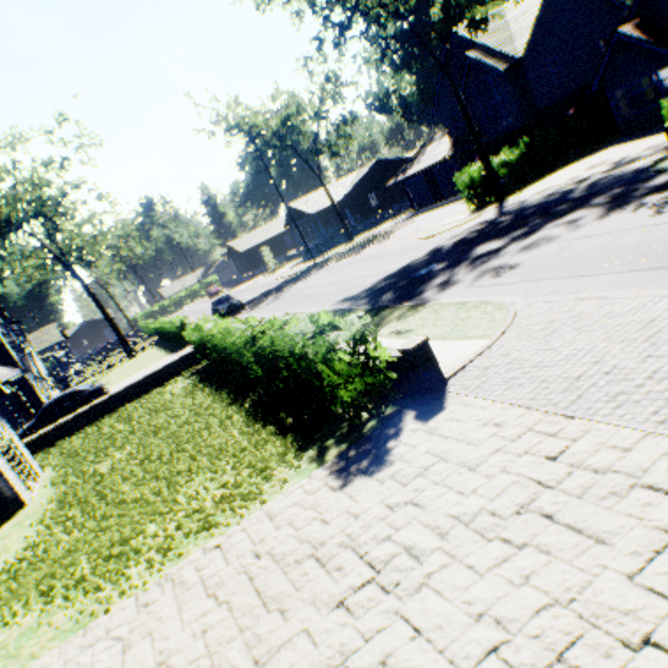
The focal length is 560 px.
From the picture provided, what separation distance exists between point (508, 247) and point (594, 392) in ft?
40.1

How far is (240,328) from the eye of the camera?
18383 millimetres

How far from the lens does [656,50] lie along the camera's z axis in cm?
2768

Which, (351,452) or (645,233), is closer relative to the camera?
(351,452)

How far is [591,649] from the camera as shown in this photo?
3869mm

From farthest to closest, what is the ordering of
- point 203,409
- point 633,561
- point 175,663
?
point 203,409, point 175,663, point 633,561

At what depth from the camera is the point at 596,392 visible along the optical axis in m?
7.15

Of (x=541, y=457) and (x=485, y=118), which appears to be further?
(x=485, y=118)

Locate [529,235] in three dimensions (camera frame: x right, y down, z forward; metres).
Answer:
(6.66, -3.29, 18.81)

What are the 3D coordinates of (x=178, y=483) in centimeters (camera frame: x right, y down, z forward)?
(-325, 321, 1206)

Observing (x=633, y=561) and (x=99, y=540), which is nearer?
(x=633, y=561)

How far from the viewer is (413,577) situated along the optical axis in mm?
5588

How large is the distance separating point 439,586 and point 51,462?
20.6 metres

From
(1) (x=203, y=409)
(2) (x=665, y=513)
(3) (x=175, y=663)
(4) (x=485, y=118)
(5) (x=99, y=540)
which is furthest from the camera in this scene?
(4) (x=485, y=118)

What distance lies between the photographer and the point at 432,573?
5493mm

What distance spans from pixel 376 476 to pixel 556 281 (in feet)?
23.4

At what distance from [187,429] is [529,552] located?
1274cm

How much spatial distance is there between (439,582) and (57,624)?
651 centimetres

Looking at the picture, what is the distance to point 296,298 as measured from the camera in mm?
34564

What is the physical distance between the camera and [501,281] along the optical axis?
15.0m

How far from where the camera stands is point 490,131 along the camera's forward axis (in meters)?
41.0

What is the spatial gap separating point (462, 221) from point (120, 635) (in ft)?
88.6

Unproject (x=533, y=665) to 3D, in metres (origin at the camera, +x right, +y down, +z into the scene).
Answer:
(1.50, 2.48, 3.99)
